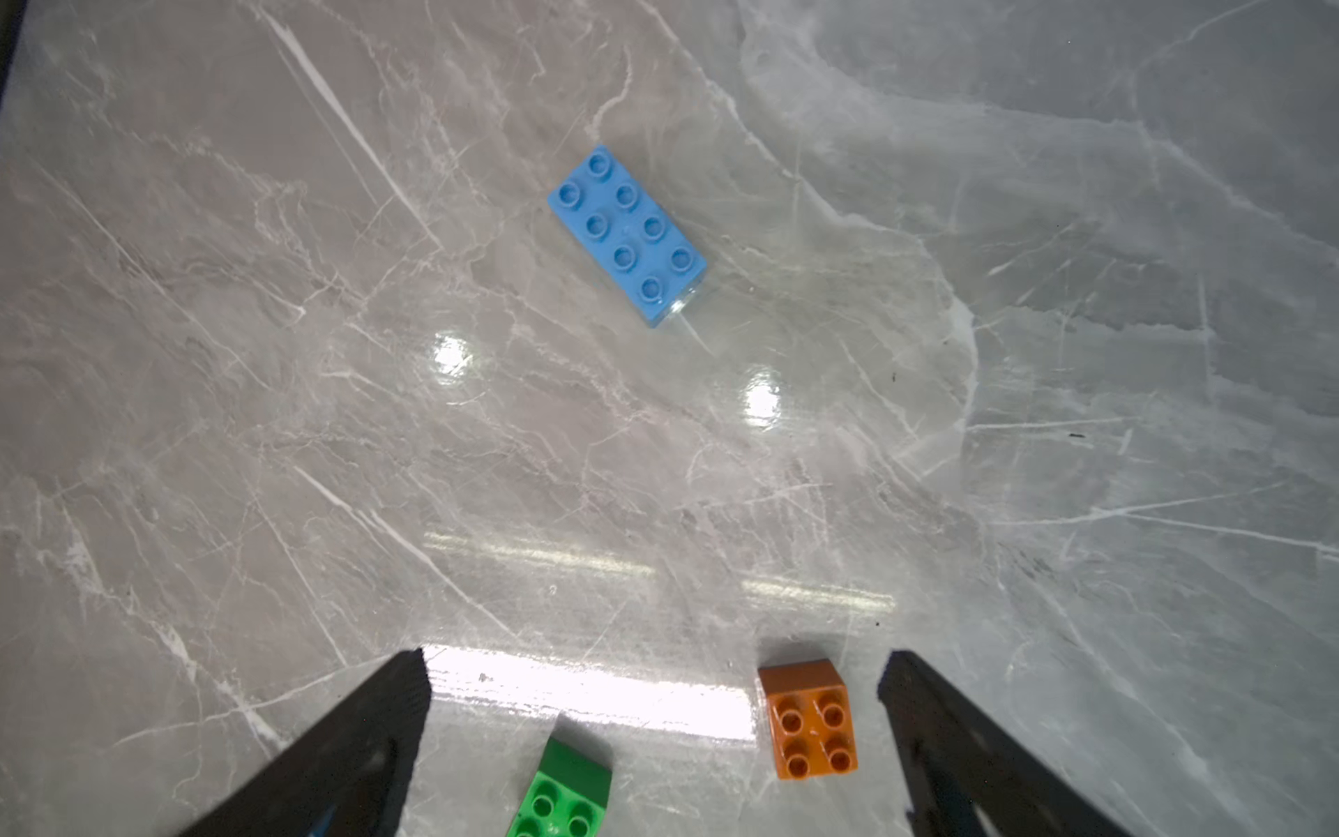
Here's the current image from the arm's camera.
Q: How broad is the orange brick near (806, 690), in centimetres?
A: It measures about 3.1 cm.
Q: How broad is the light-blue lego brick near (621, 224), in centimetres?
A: It measures about 3.2 cm.
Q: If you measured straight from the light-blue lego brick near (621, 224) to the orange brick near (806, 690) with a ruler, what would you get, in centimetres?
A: approx 18.8 cm
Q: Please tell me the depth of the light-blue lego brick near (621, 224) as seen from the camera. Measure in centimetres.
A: The camera is 19.0 cm from the light-blue lego brick near (621, 224).
